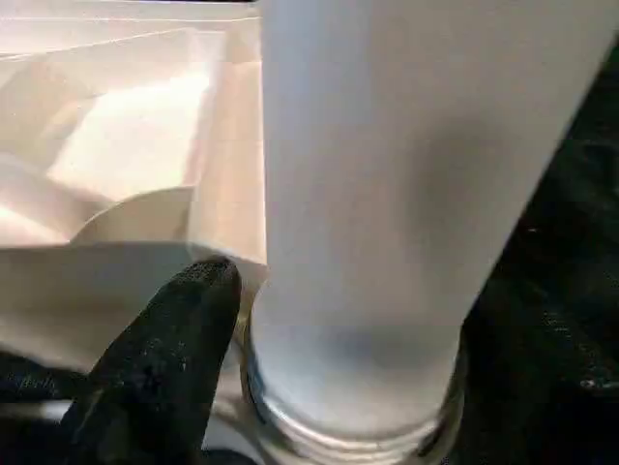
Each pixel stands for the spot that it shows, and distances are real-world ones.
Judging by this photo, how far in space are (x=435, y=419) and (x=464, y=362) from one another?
0.01m

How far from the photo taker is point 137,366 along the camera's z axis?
6.4cm

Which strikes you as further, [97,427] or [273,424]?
[273,424]

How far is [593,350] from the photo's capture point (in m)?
0.07

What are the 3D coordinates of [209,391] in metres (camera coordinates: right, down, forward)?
(-0.021, 0.034, 0.081)

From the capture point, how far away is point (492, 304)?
78 mm

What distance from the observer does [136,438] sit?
2.38 inches

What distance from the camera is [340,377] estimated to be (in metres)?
0.07

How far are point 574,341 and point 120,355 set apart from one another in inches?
3.14

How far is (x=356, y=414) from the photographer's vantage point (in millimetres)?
79

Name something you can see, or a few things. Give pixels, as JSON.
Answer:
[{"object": "leaning leg", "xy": [388, 193]}]

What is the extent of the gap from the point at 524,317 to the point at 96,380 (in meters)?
0.08

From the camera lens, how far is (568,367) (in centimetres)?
6.3

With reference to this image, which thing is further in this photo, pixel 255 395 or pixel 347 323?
pixel 255 395

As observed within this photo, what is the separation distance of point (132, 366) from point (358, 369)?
40mm

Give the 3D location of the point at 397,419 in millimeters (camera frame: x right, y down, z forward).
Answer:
(19, 39, 80)

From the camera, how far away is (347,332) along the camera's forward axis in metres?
0.07
